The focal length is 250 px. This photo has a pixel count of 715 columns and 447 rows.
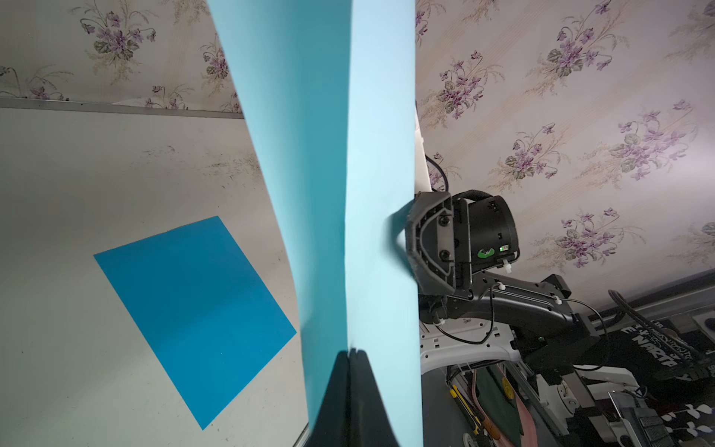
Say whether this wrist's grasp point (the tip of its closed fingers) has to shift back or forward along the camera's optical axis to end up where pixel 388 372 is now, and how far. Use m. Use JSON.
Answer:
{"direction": "forward", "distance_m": 0.042}

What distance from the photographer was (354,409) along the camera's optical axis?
69 mm

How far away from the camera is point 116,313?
0.37m

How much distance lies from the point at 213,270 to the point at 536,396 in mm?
1352

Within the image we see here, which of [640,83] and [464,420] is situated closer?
[640,83]

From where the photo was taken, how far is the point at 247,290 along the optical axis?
51.5cm

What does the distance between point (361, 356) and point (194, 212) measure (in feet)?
1.84

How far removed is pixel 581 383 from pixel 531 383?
63.6 cm

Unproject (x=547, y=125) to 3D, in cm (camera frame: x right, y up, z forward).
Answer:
(44.5, 20.3, 57.4)

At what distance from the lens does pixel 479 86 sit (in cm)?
61.8

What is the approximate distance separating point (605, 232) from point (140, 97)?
3.664ft

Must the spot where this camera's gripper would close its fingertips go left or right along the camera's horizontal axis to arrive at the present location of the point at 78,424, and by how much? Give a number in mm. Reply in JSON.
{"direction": "left", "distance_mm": 327}

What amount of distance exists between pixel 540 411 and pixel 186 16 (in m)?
1.72

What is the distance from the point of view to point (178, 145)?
592mm

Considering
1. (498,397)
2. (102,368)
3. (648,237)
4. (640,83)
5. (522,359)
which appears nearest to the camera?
(102,368)

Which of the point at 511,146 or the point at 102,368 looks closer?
the point at 102,368

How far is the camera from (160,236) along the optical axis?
462 millimetres

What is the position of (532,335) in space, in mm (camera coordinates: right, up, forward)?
(277, -166, 386)

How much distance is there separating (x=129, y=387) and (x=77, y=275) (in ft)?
0.55

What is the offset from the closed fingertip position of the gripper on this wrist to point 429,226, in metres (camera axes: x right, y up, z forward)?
(0.054, 0.046, 0.083)

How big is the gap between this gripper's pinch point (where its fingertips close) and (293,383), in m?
0.47

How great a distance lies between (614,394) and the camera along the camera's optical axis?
487 millimetres

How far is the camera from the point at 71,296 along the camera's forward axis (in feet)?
1.14

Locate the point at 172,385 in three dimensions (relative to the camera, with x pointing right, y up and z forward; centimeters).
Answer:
(-26.5, -22.7, 36.8)

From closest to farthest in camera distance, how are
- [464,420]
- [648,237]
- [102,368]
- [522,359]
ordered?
[102,368] < [522,359] < [648,237] < [464,420]

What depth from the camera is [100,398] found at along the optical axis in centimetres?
31.8
